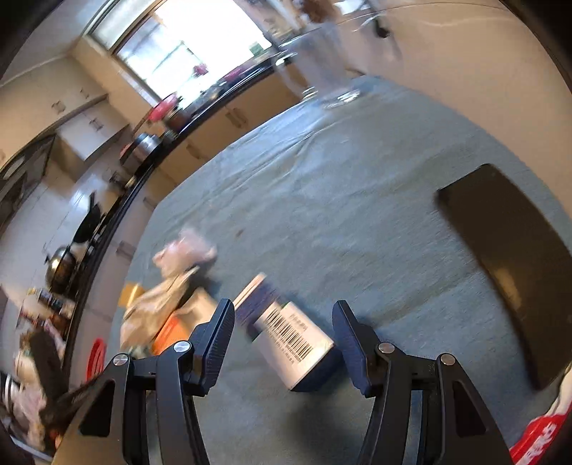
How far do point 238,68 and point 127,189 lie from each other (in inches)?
52.87

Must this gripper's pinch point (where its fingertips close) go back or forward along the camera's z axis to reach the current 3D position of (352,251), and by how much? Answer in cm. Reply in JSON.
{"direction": "forward", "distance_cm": 3.5}

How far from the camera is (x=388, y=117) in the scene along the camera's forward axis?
23.3cm

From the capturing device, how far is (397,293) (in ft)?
0.418

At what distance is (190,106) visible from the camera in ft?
4.913

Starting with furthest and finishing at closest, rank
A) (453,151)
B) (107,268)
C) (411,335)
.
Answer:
(107,268)
(453,151)
(411,335)

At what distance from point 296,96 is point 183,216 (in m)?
1.130

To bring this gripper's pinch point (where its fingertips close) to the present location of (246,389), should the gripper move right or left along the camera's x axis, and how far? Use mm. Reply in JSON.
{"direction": "left", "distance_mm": 29}

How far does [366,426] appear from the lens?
0.088m

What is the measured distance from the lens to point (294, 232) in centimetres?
21.1

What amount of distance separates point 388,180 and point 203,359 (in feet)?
0.650

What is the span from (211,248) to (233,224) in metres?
0.042

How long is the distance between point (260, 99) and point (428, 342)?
1.412 meters

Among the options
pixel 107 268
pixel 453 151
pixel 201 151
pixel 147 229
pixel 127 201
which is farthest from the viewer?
pixel 201 151

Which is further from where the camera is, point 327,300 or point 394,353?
point 327,300

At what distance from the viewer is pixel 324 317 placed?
0.484 ft

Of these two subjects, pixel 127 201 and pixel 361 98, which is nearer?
pixel 361 98

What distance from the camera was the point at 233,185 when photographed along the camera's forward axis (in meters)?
0.352

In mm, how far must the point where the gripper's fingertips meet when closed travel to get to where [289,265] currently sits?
66

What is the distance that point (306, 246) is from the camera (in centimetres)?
19.3

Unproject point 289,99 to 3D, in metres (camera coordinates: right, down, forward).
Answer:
(0.044, -0.896, 1.121)

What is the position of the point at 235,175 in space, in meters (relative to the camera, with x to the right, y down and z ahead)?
(-0.083, -0.129, 0.373)

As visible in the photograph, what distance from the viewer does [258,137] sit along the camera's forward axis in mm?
427

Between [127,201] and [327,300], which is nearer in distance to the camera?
[327,300]

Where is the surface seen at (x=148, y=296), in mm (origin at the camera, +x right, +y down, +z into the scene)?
(-147, 55, 207)

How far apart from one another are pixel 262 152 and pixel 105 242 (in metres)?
1.042

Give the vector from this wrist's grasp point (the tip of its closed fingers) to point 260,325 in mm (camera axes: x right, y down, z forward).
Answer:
(-14, 12, 0)
